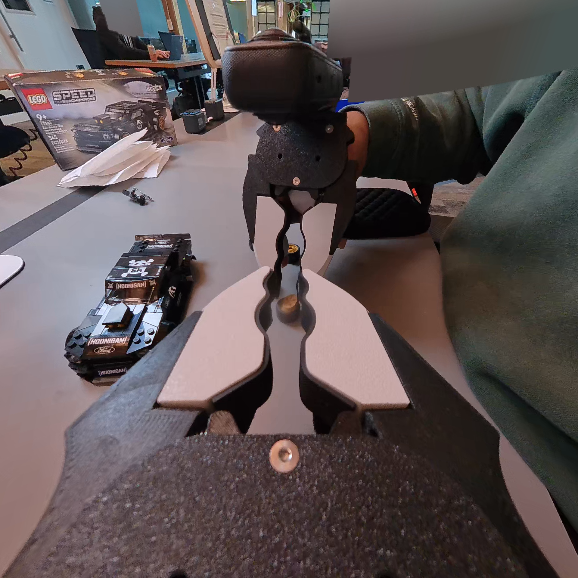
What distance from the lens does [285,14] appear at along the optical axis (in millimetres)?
4806

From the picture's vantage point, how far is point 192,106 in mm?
3491

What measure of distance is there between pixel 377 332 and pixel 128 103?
2.328 feet

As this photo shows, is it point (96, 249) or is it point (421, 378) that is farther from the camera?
point (96, 249)

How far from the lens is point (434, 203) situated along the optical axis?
1936 mm

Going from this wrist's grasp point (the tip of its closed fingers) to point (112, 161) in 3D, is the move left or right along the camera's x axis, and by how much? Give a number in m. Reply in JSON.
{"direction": "left", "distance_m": 0.320}

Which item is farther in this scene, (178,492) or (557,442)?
(557,442)

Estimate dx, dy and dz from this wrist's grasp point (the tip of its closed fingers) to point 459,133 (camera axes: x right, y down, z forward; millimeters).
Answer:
(199, -170, 137)

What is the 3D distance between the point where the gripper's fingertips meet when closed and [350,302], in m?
0.054

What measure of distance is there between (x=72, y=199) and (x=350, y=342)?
551 millimetres

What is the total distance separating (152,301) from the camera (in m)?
0.221

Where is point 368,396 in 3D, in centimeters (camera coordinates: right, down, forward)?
(2.1, 2.9, 6.5)

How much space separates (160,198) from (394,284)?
406 mm

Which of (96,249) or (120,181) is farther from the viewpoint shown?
(120,181)

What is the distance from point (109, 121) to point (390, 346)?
0.707 metres

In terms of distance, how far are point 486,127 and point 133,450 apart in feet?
1.260

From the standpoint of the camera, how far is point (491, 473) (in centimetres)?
5.1

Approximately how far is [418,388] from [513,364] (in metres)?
0.155

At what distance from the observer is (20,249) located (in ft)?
1.041

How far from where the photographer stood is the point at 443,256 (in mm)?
288

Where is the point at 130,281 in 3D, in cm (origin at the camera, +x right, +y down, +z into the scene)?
(-14.4, -0.7, 22.0)

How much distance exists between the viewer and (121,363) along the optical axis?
190 mm

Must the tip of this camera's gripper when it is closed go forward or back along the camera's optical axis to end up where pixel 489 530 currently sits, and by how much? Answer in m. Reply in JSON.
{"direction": "back", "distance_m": 0.103}

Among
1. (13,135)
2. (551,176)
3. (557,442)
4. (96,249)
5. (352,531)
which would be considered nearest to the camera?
(352,531)

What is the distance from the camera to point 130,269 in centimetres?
23.1

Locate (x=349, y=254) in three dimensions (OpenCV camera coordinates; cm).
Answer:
(7.9, -4.6, 31.7)

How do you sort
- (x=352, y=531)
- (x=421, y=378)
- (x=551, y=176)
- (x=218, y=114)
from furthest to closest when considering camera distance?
(x=218, y=114) → (x=551, y=176) → (x=421, y=378) → (x=352, y=531)
